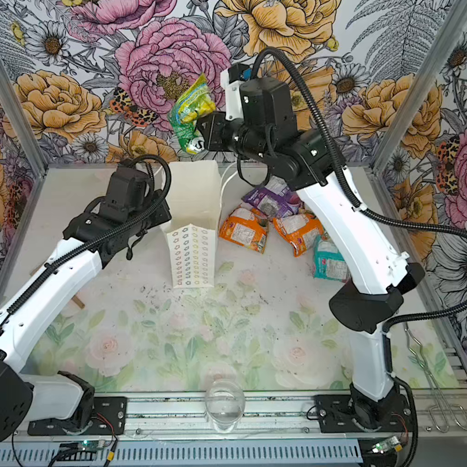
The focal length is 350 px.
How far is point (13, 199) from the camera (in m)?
1.102
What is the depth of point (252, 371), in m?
0.816
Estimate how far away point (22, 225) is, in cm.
113.8
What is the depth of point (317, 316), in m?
0.897
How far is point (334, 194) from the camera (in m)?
0.474
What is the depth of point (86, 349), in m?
0.850
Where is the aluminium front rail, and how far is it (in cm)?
(435, 412), 77.2 cm
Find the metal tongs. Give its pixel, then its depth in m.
(438, 414), 0.764 m
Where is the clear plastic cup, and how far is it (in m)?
(225, 400), 0.786 m
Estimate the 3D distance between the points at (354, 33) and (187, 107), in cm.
58.6
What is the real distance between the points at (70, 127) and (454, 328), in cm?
124.7
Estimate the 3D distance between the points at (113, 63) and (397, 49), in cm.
78.0
